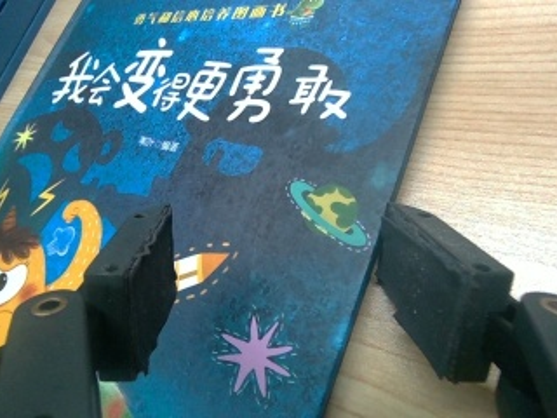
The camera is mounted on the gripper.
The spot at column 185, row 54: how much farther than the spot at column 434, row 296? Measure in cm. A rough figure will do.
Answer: 10
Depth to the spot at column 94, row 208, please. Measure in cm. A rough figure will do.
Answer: 15
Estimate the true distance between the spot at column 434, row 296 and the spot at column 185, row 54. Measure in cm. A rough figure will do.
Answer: 15
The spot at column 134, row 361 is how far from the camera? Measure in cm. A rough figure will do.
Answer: 7
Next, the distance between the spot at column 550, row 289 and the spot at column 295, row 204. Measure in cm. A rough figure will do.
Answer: 7
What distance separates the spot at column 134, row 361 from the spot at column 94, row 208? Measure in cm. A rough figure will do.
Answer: 11
